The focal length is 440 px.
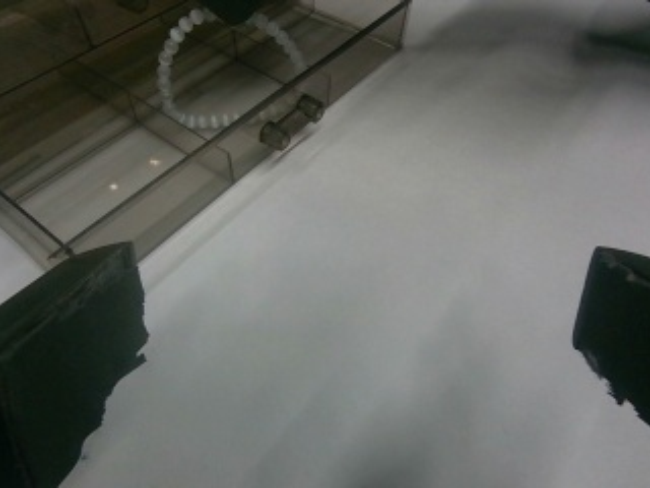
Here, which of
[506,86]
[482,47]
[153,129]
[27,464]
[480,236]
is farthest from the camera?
[482,47]

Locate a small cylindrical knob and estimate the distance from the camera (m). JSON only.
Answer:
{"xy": [293, 120], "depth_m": 0.204}

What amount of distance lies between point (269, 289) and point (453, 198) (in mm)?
93

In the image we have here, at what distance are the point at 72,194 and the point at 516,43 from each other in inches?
10.63

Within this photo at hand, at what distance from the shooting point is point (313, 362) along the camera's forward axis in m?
0.151

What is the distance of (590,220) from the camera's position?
0.194m

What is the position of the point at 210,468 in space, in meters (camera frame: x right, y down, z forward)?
(-0.034, 0.067, 0.131)

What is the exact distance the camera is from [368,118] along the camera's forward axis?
230 millimetres

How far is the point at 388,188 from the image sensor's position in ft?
0.660

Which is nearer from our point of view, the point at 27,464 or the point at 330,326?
the point at 27,464

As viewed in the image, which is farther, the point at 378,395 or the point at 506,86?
the point at 506,86

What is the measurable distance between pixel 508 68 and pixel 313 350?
0.211 m

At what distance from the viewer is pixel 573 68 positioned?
0.867 ft

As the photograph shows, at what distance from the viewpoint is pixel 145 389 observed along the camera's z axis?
14.4 cm

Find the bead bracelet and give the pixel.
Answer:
[193,70]

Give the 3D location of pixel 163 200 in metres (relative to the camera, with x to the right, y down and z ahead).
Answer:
(-0.062, -0.017, 0.166)

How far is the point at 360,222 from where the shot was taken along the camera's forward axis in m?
0.189

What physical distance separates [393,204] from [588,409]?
104mm

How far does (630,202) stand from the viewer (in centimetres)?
20.1
